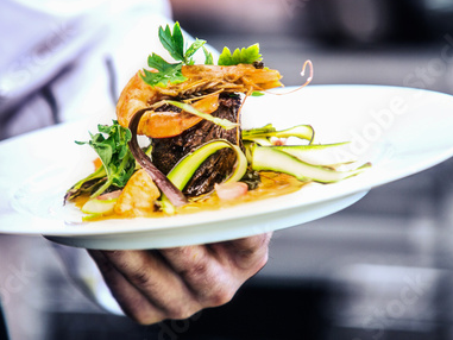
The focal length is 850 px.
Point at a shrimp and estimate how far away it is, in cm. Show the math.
Pixel: (189, 90)
Edges: (118, 115), (276, 70)
Span in pixels = √((276 - 118)² + (115 - 70)²) = 164 px
Real span ≈ 8.5 cm
Distance = focal length × real span / span in pixels = 850 × 8.5 / 164 = 44.1 cm
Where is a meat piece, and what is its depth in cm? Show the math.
Pixel: (197, 139)
Edges: (167, 172), (240, 99)
Span in pixels = √((240 - 167)² + (172 - 99)²) = 103 px
Real span ≈ 5.5 cm
Distance = focal length × real span / span in pixels = 850 × 5.5 / 103 = 45.4 cm
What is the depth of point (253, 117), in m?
0.507
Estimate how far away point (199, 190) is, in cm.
44.3
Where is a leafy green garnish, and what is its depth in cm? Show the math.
Pixel: (112, 155)
Edges: (113, 120), (117, 187)
Span in pixels = √((117 - 113)² + (187 - 120)²) = 67 px
Real span ≈ 3.5 cm
Distance = focal length × real span / span in pixels = 850 × 3.5 / 67 = 44.4 cm
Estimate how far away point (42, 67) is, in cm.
58.8
